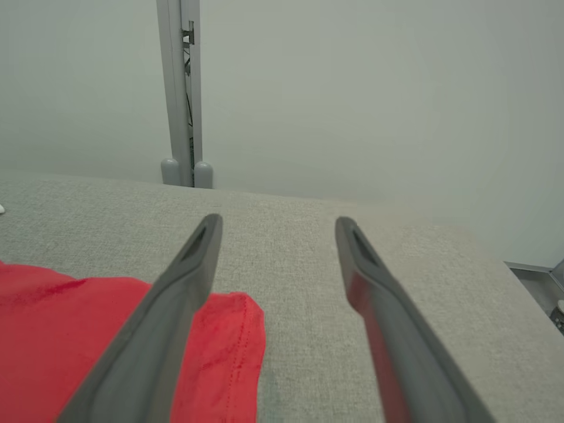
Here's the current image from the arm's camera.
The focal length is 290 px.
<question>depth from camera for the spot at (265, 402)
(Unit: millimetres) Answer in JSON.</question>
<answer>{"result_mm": 167}</answer>
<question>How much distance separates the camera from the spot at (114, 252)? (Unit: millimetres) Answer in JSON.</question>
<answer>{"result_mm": 235}</answer>
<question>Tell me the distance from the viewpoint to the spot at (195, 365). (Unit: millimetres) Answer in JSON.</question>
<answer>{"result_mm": 167}</answer>
